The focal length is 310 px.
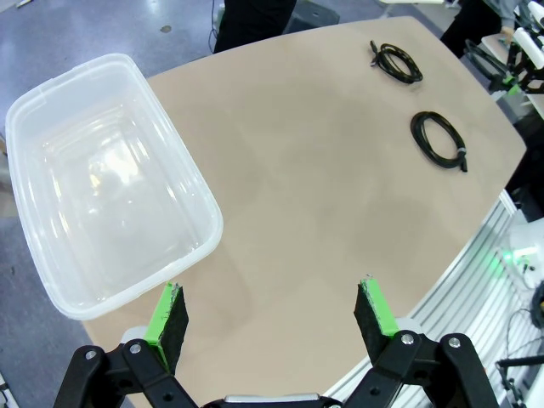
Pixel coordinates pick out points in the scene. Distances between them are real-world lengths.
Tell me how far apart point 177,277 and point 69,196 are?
0.678ft

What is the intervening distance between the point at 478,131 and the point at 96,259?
90.2 centimetres

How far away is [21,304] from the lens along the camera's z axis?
3.310 ft

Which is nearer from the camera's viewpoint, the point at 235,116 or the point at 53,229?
the point at 53,229

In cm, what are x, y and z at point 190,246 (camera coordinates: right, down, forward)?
(-11.1, 5.1, 41.4)

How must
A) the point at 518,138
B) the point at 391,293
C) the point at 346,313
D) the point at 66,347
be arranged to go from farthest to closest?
the point at 66,347 → the point at 518,138 → the point at 391,293 → the point at 346,313

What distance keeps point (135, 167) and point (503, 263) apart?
97.6cm

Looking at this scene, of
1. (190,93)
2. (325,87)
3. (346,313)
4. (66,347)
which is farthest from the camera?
(66,347)

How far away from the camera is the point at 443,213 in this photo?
54.4 cm

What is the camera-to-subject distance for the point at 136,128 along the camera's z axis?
45.5 cm

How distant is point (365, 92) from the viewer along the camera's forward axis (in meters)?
0.615

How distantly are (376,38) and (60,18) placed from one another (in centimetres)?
232.4

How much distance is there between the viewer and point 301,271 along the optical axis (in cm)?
43.9

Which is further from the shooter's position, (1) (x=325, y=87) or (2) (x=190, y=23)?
(2) (x=190, y=23)

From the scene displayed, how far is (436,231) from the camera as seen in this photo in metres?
0.525

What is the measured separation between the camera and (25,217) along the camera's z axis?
0.269 metres

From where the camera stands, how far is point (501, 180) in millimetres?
637

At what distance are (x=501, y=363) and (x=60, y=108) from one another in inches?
42.01

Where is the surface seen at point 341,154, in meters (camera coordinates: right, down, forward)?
(0.125, -0.098, 0.534)

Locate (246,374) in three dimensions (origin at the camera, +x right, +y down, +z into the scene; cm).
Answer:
(-3.2, 22.0, 36.9)

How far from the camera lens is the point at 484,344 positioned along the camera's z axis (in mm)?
625

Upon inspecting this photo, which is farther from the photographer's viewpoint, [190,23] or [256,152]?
[190,23]

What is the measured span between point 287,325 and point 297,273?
7.6 centimetres
